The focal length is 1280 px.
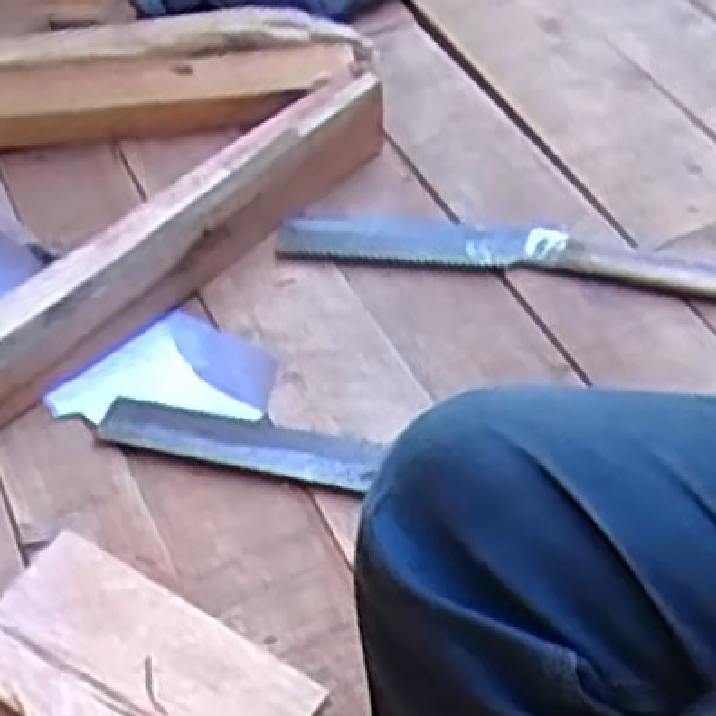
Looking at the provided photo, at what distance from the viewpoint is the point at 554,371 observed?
2.565ft

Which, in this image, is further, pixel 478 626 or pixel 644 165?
pixel 644 165

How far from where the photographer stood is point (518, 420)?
497 millimetres

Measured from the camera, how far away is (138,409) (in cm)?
77.6

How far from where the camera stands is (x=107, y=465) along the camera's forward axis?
765mm

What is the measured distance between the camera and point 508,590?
44.6 cm

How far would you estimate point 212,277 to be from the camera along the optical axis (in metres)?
0.862

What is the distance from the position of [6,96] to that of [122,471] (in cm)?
38.3

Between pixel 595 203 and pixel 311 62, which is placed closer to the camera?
pixel 595 203

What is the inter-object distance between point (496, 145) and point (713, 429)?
0.503 m

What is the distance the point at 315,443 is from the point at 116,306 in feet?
0.537

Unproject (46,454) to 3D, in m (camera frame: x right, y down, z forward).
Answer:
(-0.190, 0.059, 0.777)

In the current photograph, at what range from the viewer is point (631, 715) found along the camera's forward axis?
17.03 inches

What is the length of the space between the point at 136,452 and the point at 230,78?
0.344 m

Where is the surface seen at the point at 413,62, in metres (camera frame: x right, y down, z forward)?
(0.045, -0.238, 1.035)

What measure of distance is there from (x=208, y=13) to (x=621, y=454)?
65.0 centimetres

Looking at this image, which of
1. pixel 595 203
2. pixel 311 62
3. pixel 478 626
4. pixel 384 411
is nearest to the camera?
pixel 478 626

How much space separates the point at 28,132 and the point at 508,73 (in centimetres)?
38.1

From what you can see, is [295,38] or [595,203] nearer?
[595,203]

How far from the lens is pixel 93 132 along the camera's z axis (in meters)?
1.021

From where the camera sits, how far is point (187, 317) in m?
0.833

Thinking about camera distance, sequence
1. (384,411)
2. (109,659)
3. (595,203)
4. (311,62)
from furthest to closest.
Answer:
(311,62)
(595,203)
(384,411)
(109,659)

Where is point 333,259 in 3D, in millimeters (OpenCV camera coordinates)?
(-16, -66, 863)
